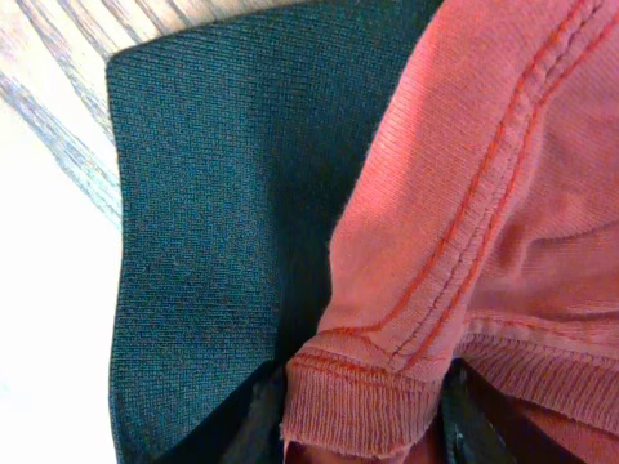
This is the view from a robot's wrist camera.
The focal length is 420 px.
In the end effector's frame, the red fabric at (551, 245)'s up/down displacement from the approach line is 3 centimetres up.
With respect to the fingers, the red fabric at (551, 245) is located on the right.
